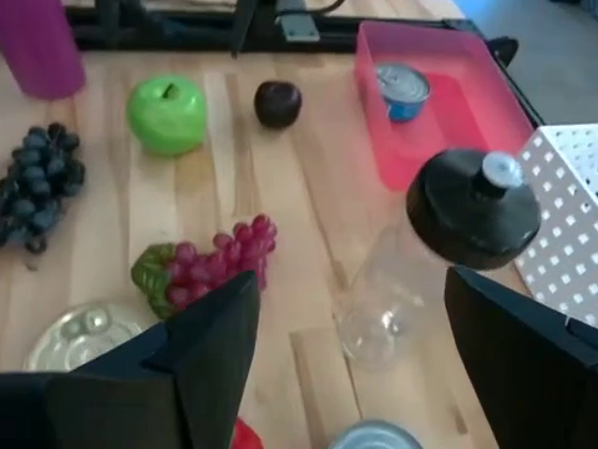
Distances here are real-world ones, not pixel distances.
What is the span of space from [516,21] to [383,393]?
121.09 inches

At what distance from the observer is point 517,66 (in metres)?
2.31

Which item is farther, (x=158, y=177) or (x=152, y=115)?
(x=158, y=177)

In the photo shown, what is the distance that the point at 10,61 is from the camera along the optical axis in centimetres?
44.1

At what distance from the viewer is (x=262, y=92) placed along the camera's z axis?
0.47m

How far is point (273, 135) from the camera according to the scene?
495mm

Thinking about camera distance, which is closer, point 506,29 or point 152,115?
point 152,115

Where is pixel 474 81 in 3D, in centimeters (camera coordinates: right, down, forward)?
(26.2, -21.3, 58.9)

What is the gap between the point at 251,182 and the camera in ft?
1.47

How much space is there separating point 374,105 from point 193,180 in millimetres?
228

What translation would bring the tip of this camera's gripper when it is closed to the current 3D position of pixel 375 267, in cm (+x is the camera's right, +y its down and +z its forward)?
(3.3, 1.0, 15.6)

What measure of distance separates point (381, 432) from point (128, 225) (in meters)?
0.29

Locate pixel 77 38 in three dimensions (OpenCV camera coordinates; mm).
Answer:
(-278, -235, 523)

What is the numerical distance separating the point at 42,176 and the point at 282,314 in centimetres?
24.7

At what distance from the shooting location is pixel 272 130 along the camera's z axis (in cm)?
49.8

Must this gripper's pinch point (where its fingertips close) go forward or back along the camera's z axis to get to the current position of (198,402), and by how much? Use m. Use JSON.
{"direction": "back", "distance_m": 0.041}

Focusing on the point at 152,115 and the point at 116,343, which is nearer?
the point at 116,343

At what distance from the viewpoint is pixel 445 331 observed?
14.92 inches

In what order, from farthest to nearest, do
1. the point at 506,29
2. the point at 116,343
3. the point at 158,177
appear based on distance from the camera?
1. the point at 506,29
2. the point at 158,177
3. the point at 116,343

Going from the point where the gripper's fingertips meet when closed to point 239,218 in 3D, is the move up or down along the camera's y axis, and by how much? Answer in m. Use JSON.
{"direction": "up", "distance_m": 0.024}

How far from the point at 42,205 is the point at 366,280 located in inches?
11.20

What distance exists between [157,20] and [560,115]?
225.4cm

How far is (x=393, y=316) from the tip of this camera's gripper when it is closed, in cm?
17.6

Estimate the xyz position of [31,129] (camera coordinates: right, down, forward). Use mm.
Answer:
(-261, -93, 409)

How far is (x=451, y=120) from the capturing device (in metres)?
0.56

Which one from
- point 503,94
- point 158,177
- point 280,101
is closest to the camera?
point 158,177

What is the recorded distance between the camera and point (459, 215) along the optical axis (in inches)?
7.50
